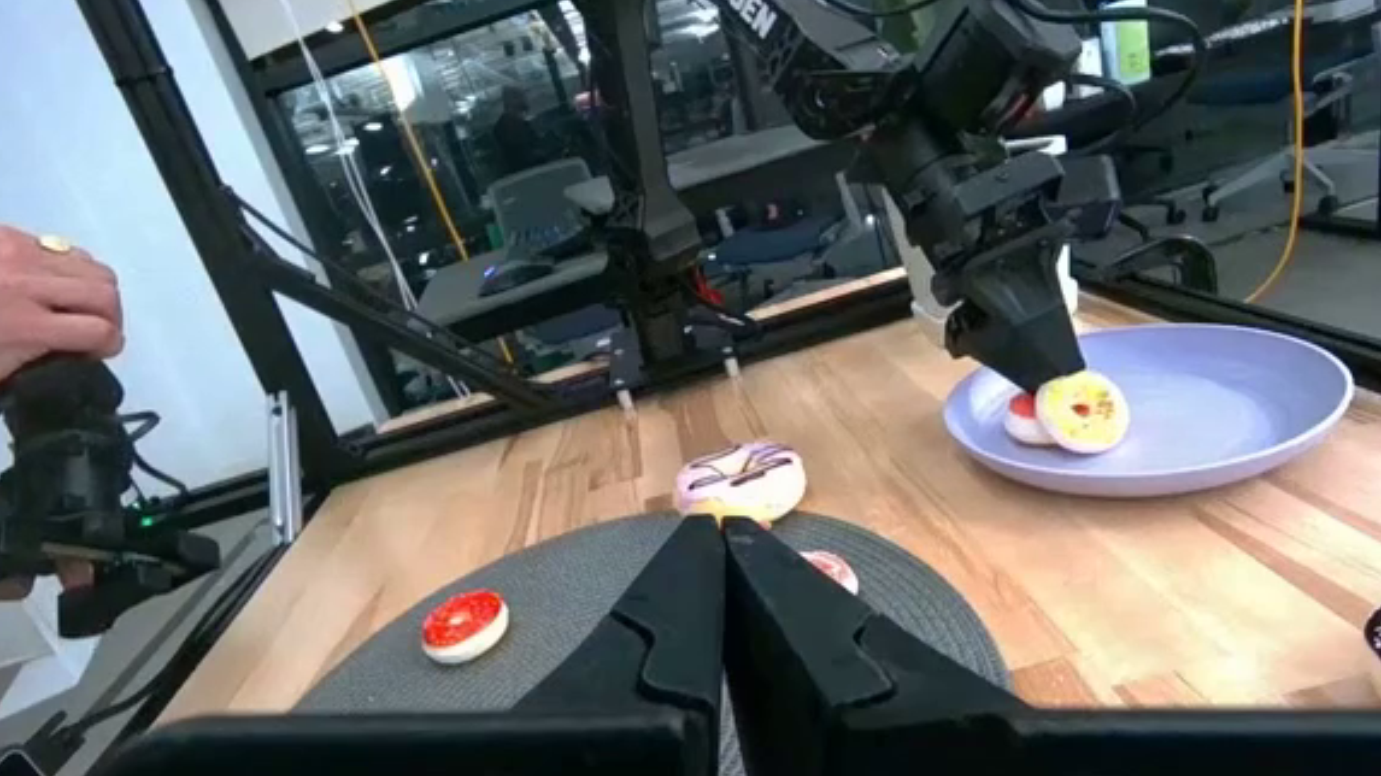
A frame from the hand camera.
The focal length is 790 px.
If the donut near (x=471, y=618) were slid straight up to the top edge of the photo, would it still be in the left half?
yes
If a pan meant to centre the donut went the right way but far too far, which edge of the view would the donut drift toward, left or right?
right
